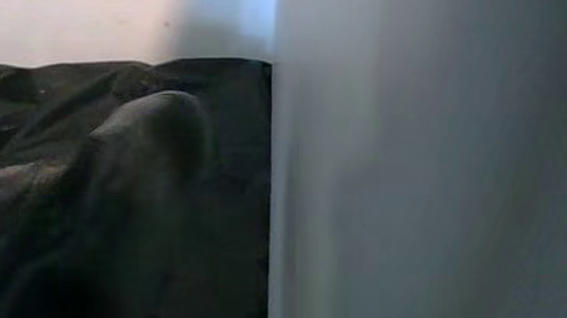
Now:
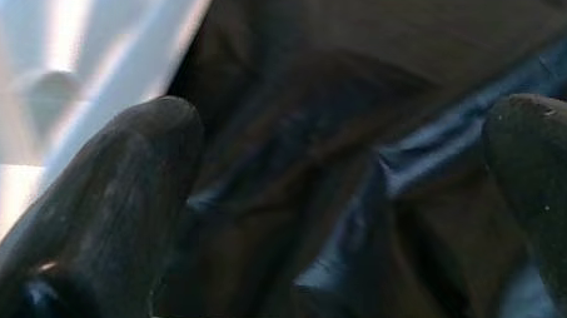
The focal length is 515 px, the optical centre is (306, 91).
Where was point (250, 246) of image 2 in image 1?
out of view
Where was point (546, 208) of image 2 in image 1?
on the gripper
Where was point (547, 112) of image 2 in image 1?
on the gripper
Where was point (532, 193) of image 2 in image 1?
on the gripper
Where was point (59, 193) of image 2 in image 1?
on the gripper
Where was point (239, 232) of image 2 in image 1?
out of view
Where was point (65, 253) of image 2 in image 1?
on the gripper
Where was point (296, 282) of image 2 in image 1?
out of view
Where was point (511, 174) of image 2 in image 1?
on the gripper
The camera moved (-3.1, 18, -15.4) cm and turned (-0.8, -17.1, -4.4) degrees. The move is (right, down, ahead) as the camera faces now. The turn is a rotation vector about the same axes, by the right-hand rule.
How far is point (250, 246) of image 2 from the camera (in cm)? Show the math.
Match in image 1: out of view, so can't triangulate
Depth ≈ 23.9 cm
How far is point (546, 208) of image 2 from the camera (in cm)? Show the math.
Match in image 1: it moves with the camera, so can't triangulate
Depth ≈ 8.0 cm
